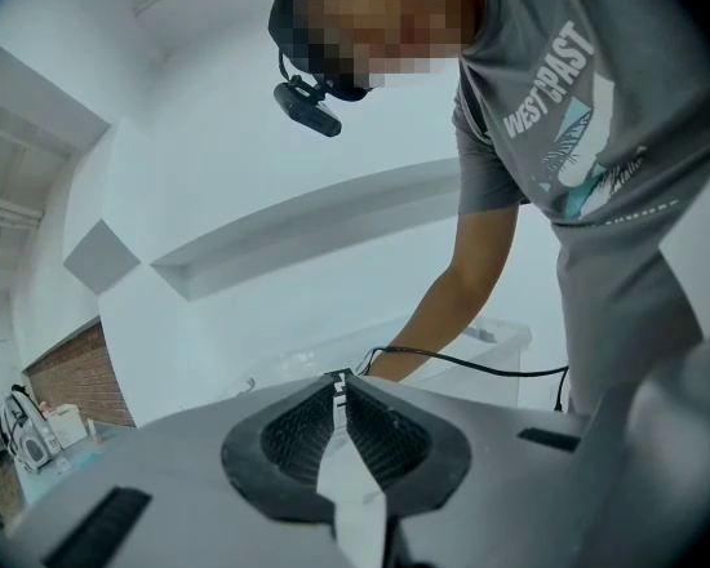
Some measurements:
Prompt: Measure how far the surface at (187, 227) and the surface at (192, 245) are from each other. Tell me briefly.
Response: Best guess: 7.0 centimetres.

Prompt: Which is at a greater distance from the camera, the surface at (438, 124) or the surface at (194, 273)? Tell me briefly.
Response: The surface at (194, 273), it's more distant.

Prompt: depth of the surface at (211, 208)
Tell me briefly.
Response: 47.0 centimetres or so.

